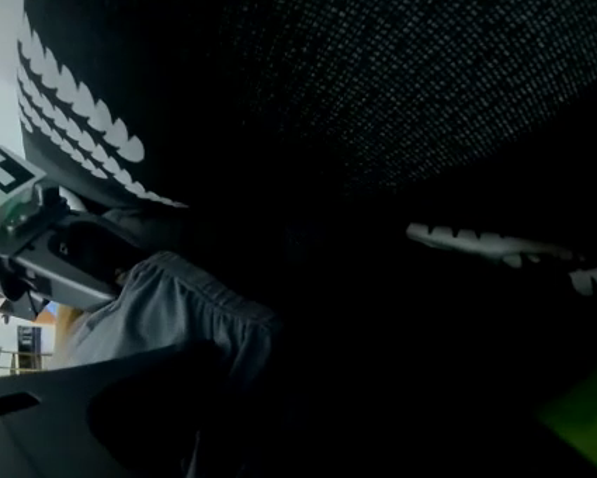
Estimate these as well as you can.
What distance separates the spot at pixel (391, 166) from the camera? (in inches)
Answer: Its depth is about 3.7 inches.
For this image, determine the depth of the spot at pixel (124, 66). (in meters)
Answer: Roughly 0.063 meters from the viewpoint.
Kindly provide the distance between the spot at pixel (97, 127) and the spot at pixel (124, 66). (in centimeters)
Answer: Looks like 7.9 centimeters.
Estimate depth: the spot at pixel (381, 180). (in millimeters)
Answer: I'd say 104 millimeters.
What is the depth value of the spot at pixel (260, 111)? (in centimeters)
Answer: It's 8.3 centimeters away.
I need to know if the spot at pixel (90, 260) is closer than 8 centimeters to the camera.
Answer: no
